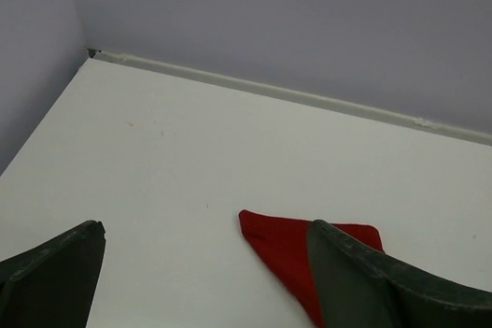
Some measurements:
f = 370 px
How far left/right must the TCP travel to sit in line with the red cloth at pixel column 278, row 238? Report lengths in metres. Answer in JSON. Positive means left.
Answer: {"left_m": -0.080}
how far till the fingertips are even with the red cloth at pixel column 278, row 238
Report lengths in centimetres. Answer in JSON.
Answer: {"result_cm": 15.7}
